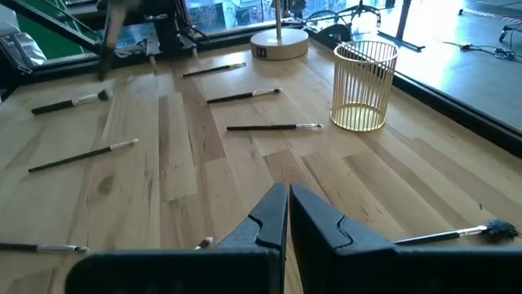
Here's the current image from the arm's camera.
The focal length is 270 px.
From the camera's view, if the gripper moved a little leftward, would the space between it and the silver ferrule at pixel (474, 231) get larger or smaller?

larger

Which vertical edge of the picture, left or right, is furthest from the dark-handled brush at pixel (499, 232)?

left

